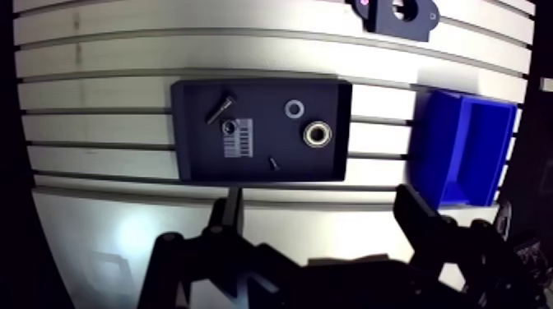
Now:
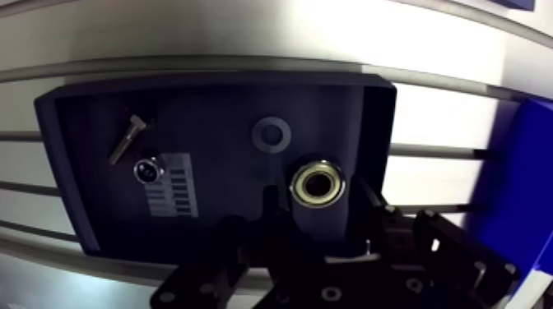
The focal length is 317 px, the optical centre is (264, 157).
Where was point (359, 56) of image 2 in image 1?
[336, 70]
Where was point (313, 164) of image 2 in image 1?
[315, 123]
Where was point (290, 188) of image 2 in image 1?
[303, 136]
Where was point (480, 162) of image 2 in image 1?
[410, 127]
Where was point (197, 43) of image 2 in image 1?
[259, 63]
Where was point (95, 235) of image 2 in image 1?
[190, 169]
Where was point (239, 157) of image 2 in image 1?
[277, 121]
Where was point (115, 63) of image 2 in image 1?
[213, 70]
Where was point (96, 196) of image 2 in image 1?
[193, 144]
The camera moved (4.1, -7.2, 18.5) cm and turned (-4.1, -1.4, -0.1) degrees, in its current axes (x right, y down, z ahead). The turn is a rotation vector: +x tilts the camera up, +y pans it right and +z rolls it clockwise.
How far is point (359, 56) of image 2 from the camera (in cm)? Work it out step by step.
In image 1: (336, 70)
Lens distortion: too large to triangulate
Depth by eye ≈ 17.3 cm
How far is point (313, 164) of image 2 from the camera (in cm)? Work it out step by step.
In image 1: (315, 123)
Lens distortion: small
Without the rotation = (315, 123) rotated by (4.1, 1.4, 0.1) degrees = (324, 100)
Shift in y = 100 - 164 = -64 px
Pixels from centre = 100 - 157 = -57 px
Depth = (focal length * move down - pixels from centre * move ahead) / shift = (317 * (-7.2) - (-57) * 18.5) / (-64) = (-2282.4 - (-1054.5)) / (-64) = -1227.9 / (-64) = 19.2 cm
